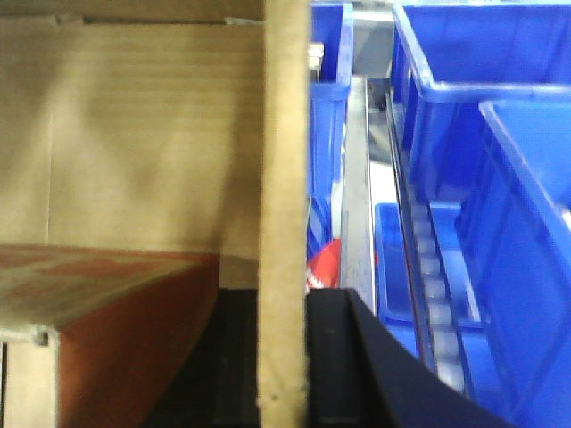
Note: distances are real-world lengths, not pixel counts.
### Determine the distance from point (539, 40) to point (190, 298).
About 85 cm.

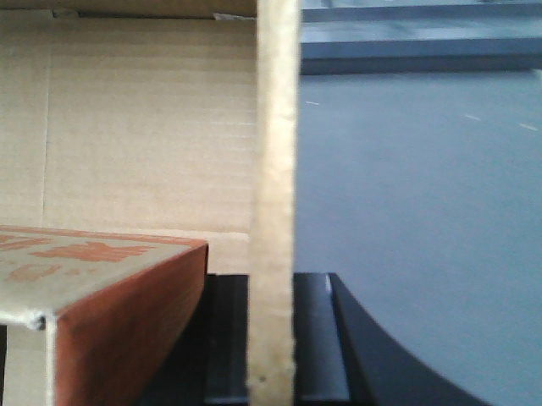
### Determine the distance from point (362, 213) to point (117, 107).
About 42 cm.

